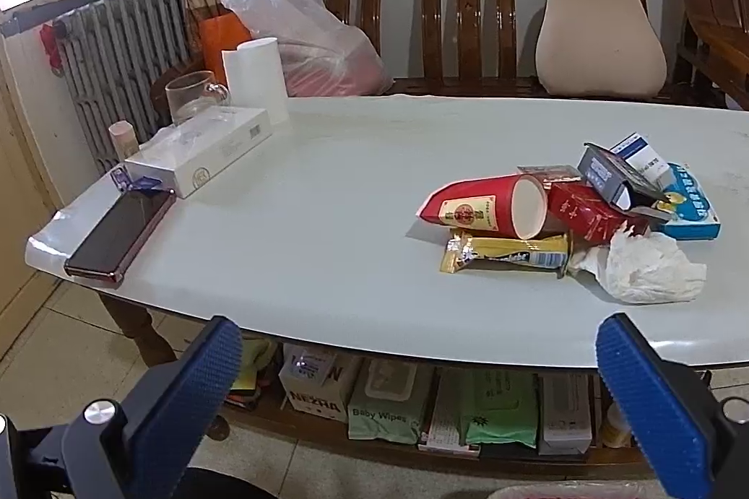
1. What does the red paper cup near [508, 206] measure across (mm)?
43
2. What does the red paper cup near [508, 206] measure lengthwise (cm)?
9.5
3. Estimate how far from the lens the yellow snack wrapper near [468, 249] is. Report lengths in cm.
34.7
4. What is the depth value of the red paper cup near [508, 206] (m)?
0.328
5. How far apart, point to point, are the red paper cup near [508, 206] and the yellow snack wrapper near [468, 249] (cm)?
4.8
